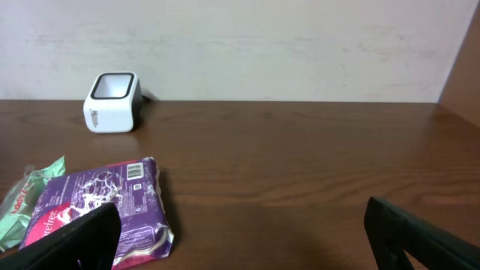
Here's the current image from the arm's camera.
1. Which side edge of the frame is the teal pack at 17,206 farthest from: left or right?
right
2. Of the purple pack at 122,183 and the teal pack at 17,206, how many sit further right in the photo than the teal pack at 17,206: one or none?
one
